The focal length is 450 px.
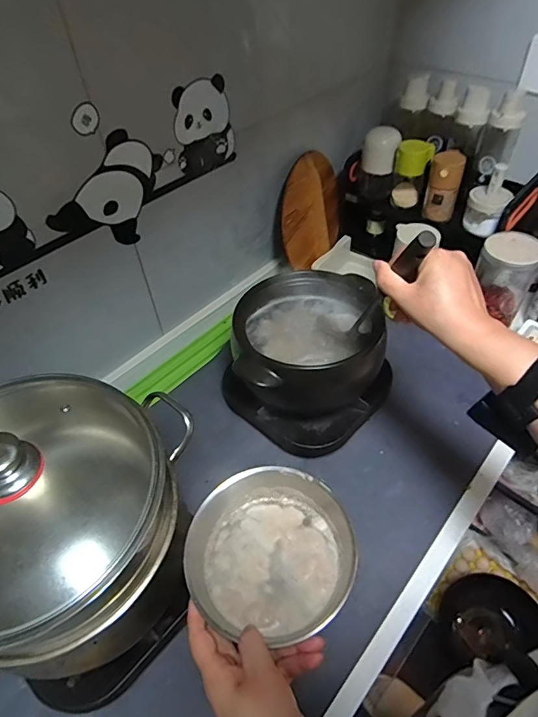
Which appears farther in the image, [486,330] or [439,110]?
[439,110]

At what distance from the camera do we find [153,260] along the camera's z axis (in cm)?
80.8

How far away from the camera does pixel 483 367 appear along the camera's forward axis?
41.6 cm

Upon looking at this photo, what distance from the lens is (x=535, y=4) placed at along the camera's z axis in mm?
749

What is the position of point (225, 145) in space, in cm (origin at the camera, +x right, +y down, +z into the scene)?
(-7.4, -35.8, 75.3)

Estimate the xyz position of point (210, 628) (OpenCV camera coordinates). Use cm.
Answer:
(-5.2, 24.3, 40.3)

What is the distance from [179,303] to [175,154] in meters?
0.272

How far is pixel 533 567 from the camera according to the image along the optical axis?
128.9 centimetres

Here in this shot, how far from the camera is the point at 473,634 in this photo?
122.0 centimetres

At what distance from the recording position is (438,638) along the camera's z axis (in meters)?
1.247

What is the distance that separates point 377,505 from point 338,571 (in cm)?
22.0

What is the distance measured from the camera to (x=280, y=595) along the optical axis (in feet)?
1.464

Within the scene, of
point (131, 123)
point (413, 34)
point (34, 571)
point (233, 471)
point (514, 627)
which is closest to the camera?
point (34, 571)

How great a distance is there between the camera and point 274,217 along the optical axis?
90.2cm

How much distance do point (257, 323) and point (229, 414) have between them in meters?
0.169

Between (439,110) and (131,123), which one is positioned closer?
(131,123)

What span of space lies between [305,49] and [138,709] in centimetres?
122.3

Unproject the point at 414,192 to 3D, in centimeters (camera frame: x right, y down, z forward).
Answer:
(30.6, -35.0, 94.6)

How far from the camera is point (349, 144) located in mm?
1018

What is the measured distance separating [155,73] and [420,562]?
76.0cm

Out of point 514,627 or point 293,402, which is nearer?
point 293,402

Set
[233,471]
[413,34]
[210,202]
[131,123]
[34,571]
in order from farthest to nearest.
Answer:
[413,34], [210,202], [233,471], [131,123], [34,571]

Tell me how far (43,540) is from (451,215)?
0.869 metres
